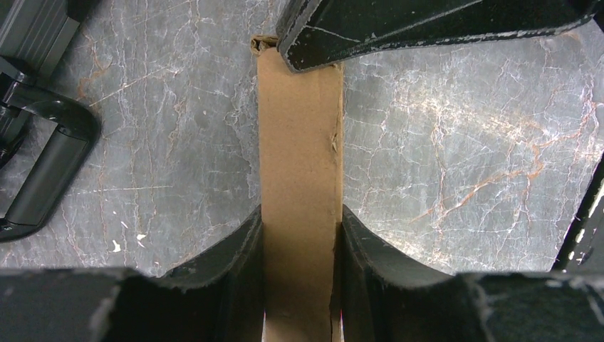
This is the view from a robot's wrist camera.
- Can you confirm the jaws are lined up with the brown corrugated-cardboard box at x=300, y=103 to within 1.6 in?
A) Yes
B) No
- B)
